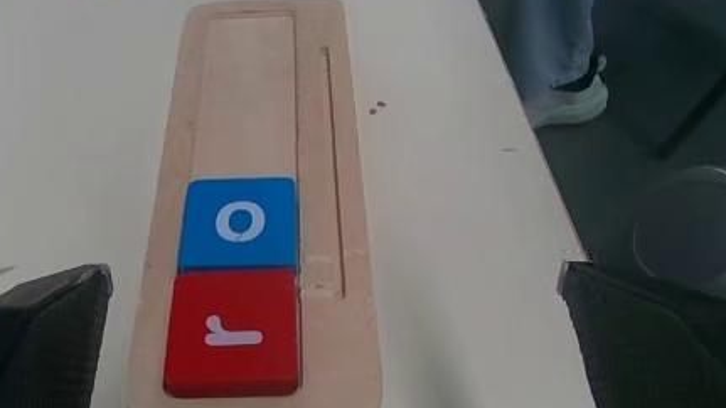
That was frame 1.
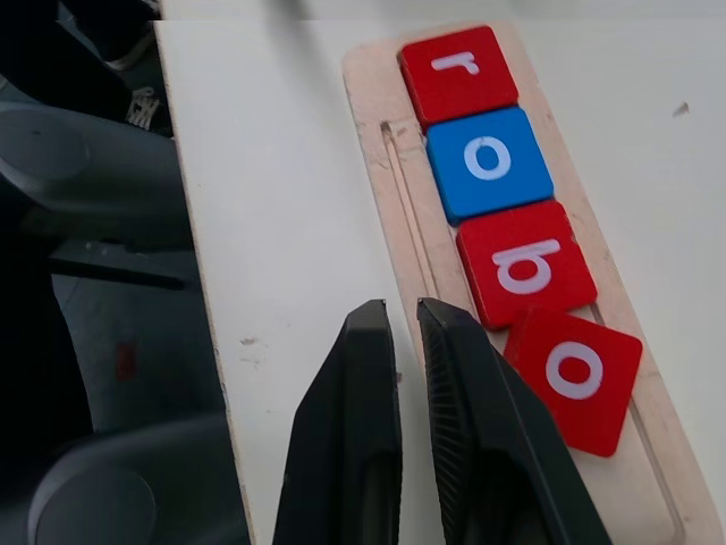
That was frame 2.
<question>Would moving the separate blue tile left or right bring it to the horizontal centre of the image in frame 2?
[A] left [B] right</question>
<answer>A</answer>
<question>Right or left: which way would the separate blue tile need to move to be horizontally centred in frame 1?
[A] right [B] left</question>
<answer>A</answer>
